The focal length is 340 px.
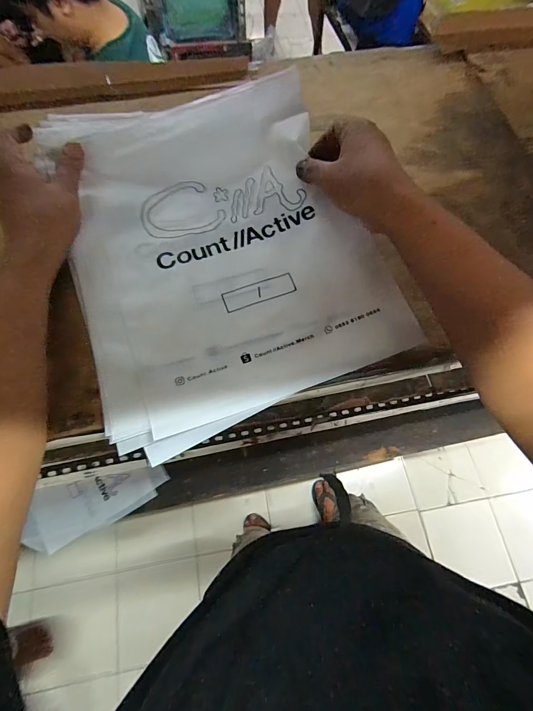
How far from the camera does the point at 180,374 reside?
312mm

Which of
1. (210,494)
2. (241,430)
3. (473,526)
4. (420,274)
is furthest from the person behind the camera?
(473,526)

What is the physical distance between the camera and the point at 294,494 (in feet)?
4.604

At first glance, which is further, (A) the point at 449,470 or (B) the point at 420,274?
(A) the point at 449,470

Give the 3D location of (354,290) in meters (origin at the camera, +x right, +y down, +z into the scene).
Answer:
(0.091, -0.067, 0.350)

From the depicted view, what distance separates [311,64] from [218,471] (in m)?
0.959

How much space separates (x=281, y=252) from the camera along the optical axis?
365 millimetres

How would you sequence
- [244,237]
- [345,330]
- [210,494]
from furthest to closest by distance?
[210,494] → [244,237] → [345,330]

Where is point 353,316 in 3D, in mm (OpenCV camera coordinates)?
(88, -39, 340)

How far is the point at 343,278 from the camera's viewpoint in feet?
1.161

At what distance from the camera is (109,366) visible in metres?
0.306

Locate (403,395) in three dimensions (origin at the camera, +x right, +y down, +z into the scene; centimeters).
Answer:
(27.3, 7.9, 67.1)

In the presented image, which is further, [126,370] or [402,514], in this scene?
[402,514]

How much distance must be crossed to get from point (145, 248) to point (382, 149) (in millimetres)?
249

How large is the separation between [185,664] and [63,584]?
144.0cm

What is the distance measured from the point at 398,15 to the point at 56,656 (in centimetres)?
283.7

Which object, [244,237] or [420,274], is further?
[244,237]

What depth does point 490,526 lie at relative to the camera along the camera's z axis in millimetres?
1273

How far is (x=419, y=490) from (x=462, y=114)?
1386 mm

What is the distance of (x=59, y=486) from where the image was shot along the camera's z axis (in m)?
0.936

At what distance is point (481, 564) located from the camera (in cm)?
124.7

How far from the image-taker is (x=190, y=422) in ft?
0.973

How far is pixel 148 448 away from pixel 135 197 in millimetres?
275
